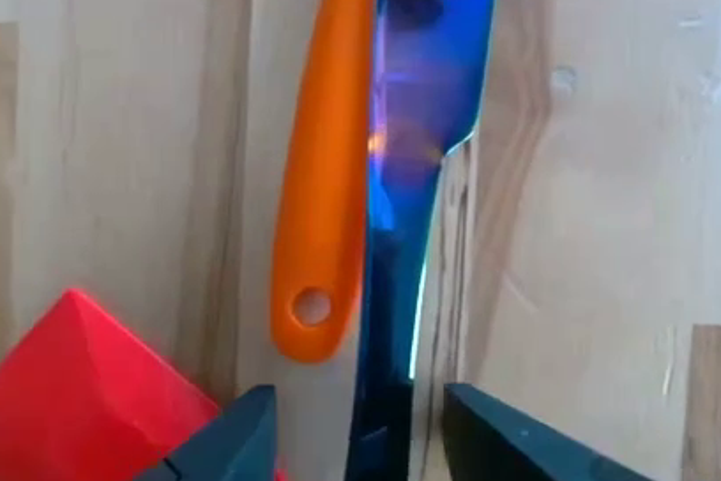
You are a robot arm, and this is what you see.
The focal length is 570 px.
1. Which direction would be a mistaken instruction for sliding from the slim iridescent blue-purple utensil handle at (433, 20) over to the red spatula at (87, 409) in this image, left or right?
right
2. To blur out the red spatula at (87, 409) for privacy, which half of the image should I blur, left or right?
left
